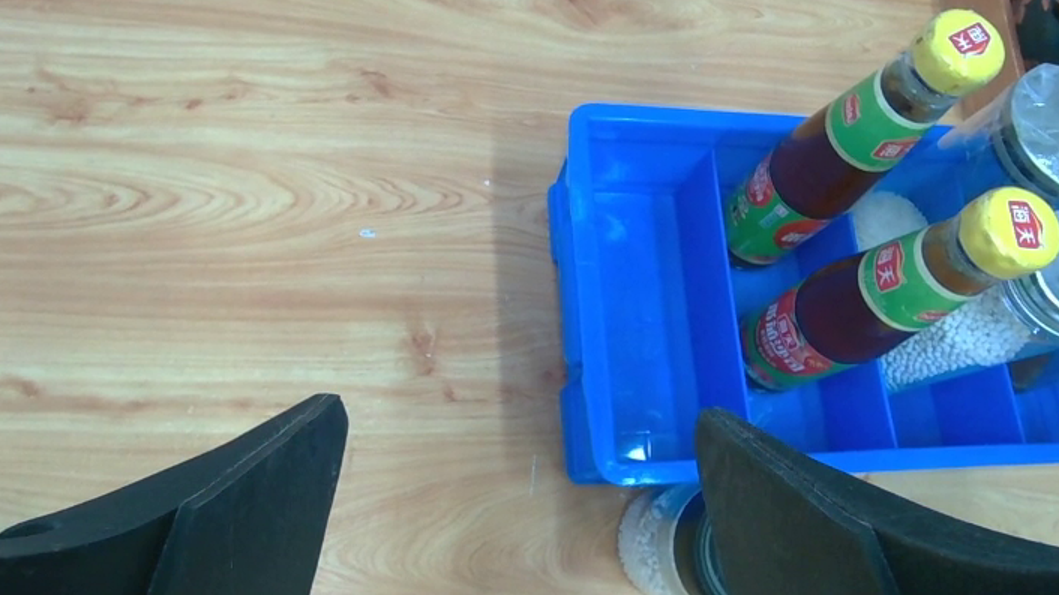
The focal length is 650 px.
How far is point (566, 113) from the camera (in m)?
0.440
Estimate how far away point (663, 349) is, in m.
0.404
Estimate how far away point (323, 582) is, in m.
0.340
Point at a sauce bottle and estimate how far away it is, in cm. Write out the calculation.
Pixel: (851, 141)
Edge pixels: (828, 105), (886, 170)
Span in the image = sqrt((886 - 828)^2 + (170 - 105)^2) = 87 px
True span: about 4.1 cm
Depth = focal length * true span / span in the image = 650 * 4.1 / 87 = 30.6 cm
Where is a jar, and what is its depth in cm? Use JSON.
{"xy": [1053, 309], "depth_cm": 27.4}
